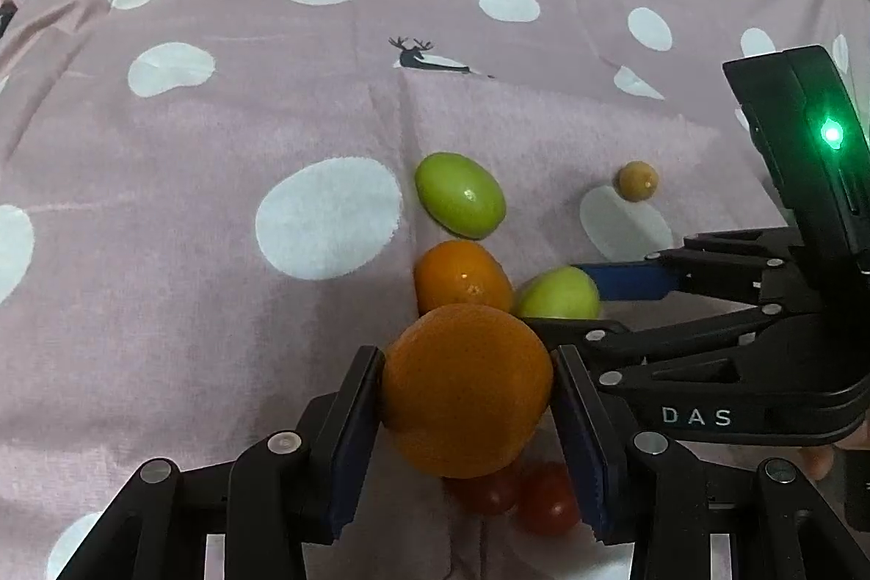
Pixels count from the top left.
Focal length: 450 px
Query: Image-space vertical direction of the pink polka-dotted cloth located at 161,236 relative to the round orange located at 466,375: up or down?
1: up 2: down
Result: 1
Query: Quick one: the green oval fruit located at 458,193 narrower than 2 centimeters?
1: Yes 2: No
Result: 2
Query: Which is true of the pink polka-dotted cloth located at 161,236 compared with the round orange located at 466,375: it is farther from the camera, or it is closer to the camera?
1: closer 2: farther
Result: 2
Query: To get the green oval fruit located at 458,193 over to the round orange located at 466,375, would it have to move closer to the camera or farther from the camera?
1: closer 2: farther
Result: 1
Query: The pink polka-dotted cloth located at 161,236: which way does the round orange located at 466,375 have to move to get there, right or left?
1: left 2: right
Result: 1
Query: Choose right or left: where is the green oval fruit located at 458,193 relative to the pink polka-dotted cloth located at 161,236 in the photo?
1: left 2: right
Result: 2
